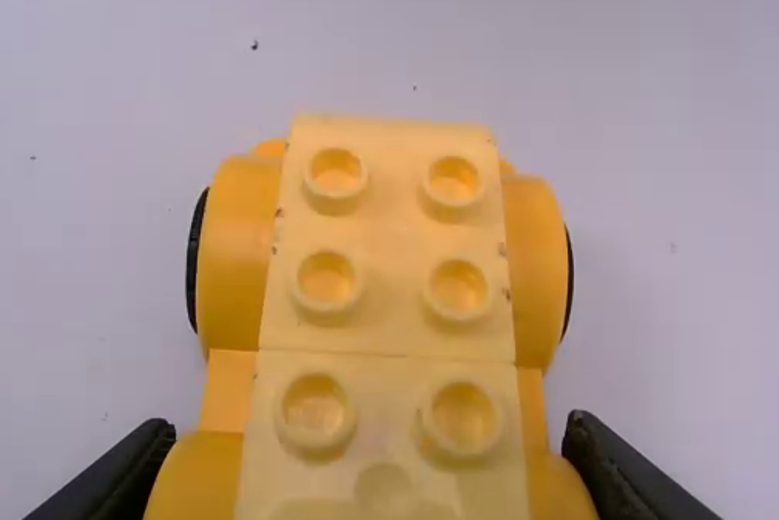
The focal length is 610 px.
Relative to the gripper, where exactly is the yellow studded block seen at <386, 266>: left/right, above/below, ahead/behind?
(1) 3 millimetres right, then 37 millimetres up, then 7 millimetres back (2) 3 millimetres right, then 37 millimetres down, then 7 millimetres back
Answer: 1
